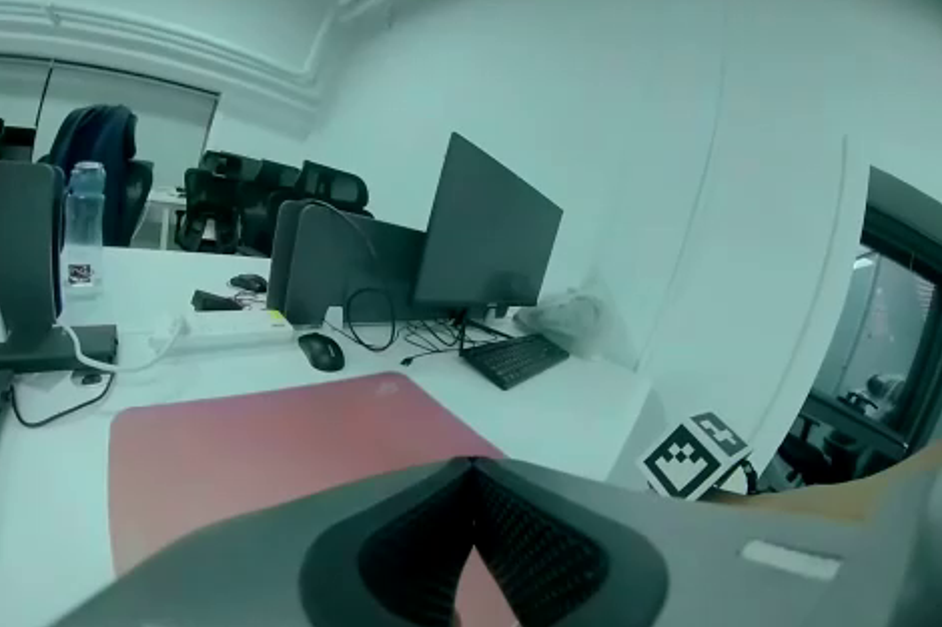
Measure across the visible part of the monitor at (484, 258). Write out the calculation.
True size ≈ 35.6 cm
Opposite edges: (472, 307), (508, 170)
Apparent size = √((508 - 472)² + (307 - 170)²) = 142 px
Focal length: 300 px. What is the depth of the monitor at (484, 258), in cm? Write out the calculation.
Depth = focal length × true size / apparent size = 300 × 35.6 / 142 = 75.2 cm
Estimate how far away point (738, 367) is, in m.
0.829
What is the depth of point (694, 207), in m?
0.929
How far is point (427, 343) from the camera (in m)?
0.721
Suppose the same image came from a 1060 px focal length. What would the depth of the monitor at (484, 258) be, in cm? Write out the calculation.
Depth = focal length × true size / apparent size = 1060 × 35.6 / 142 = 265.7 cm
